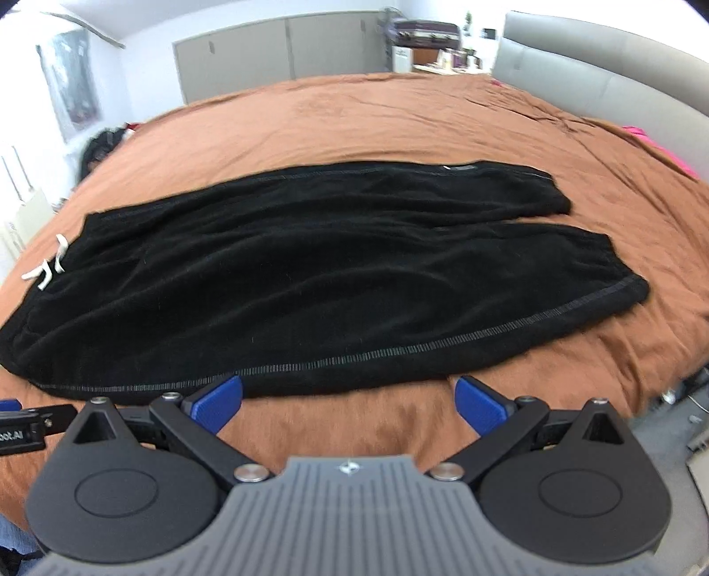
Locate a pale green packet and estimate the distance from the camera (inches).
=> Not found
Could you estimate how far the brown bedspread at (399, 119) is from the camera? Give it in inches. A rough figure will do.
=> 30
